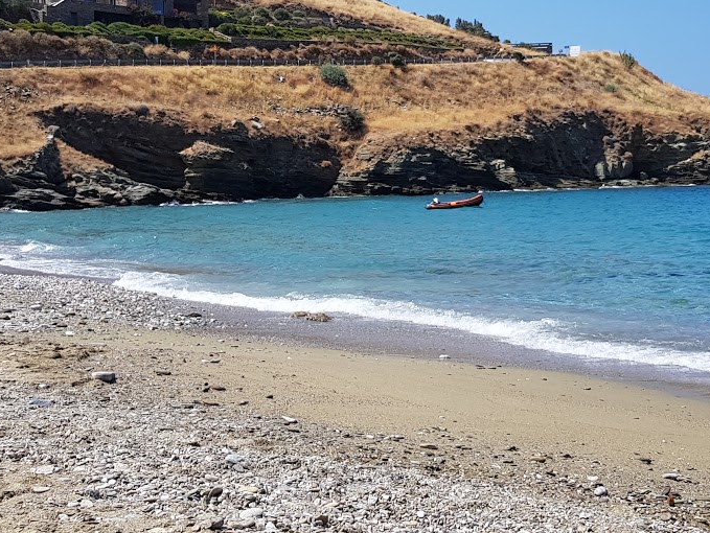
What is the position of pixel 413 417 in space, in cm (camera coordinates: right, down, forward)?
(58, 149, 1078)

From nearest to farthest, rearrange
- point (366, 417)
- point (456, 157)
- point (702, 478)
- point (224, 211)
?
point (702, 478), point (366, 417), point (224, 211), point (456, 157)

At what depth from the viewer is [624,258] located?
27.4 metres

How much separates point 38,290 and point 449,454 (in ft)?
41.5

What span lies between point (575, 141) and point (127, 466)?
67895mm

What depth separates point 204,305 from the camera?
62.7ft

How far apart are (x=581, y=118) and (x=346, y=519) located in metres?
69.1

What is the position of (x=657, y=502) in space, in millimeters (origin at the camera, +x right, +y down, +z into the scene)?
(2259, 1739, 8161)

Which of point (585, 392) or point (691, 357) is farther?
point (691, 357)

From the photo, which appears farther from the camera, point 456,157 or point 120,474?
point 456,157

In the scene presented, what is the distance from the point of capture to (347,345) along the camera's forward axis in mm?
15409

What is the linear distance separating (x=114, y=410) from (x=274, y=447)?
194 centimetres

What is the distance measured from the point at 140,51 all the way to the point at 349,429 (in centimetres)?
6400

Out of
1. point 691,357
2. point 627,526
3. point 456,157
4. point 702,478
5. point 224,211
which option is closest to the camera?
point 627,526

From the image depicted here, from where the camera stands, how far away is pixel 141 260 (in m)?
27.5

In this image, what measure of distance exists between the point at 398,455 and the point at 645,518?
7.30 ft

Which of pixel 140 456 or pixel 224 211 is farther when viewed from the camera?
pixel 224 211

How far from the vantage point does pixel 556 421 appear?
10.8 metres

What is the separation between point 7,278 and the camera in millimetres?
21708

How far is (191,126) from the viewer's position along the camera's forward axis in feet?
190

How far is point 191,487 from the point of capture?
7477 millimetres

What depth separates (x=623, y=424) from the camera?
35.4 feet

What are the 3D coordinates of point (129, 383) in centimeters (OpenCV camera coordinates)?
(-250, 126, 1164)
